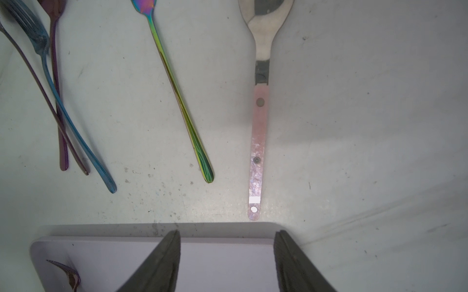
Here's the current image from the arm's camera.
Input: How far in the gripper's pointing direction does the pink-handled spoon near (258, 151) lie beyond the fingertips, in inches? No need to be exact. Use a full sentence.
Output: In the pointing direction, the distance still to close between the jaws and the pink-handled spoon near (258, 151) is 3 in.
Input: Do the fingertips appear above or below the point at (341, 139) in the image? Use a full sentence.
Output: The fingertips appear below the point at (341, 139) in the image.
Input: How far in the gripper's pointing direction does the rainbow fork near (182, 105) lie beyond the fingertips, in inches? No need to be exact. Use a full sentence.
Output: In the pointing direction, the distance still to close between the jaws and the rainbow fork near (182, 105) is 4 in.
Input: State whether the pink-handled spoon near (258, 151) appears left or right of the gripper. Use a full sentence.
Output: The pink-handled spoon near (258, 151) is positioned to the gripper's right.
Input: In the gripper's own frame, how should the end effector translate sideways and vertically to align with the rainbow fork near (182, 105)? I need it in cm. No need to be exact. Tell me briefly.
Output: You'd move 5 cm left and 5 cm up.
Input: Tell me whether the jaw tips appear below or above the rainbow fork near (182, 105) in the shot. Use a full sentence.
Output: In the shot, the jaw tips are below the rainbow fork near (182, 105).
